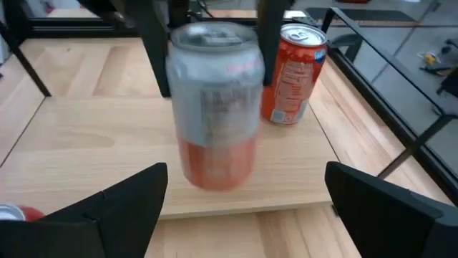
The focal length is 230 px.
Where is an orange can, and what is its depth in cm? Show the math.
Position in the image: (293, 72)
Endpoints: (281, 123), (308, 25)
Apparent size = sqrt((308 - 281)^2 + (123 - 25)^2) = 102 px
Real size ≈ 12.6 cm
Depth = focal length * real size / apparent size = 230 * 12.6 / 102 = 28.4 cm
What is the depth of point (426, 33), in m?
2.75
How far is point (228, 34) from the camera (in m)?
0.15
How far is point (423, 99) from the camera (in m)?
1.83
